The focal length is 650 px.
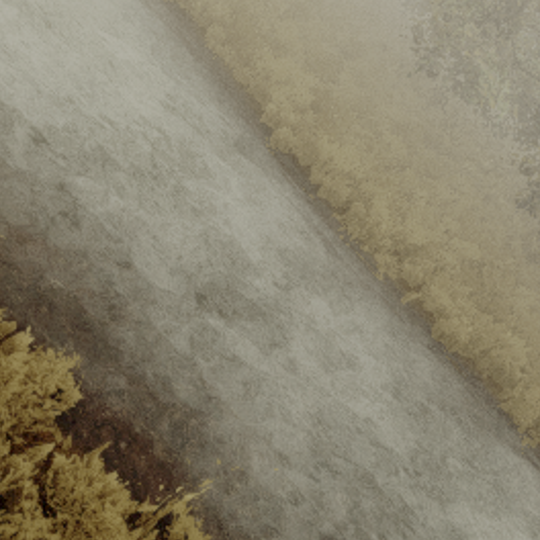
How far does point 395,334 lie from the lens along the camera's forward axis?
887 cm

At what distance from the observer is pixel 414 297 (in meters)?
9.50

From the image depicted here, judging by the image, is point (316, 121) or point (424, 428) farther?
point (316, 121)

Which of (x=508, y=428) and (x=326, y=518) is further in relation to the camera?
(x=508, y=428)

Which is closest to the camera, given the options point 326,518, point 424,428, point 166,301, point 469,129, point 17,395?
point 17,395

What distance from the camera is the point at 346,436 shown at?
21.5ft

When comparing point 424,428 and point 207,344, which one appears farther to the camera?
point 424,428

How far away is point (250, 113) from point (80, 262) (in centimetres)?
572

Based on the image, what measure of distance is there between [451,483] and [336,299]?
2468 millimetres

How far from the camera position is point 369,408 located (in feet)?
23.7

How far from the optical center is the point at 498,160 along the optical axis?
20407 millimetres

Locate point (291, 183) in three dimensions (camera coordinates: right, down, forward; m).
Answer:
(0.29, -1.29, 9.74)

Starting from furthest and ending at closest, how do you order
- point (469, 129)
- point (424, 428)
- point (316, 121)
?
point (469, 129), point (316, 121), point (424, 428)

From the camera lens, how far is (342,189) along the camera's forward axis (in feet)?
33.0

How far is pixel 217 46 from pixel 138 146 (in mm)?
4465

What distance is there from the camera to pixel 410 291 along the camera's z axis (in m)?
10.1

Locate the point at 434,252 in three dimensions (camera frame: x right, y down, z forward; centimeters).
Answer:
(263, -29, 1096)

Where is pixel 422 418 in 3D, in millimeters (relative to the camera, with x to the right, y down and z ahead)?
(1753, 1732, 7885)

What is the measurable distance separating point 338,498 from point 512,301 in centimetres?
660

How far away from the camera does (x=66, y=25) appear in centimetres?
825

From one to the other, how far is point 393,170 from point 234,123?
426 centimetres

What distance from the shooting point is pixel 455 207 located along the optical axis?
13.8m

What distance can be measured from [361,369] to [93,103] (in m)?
4.35
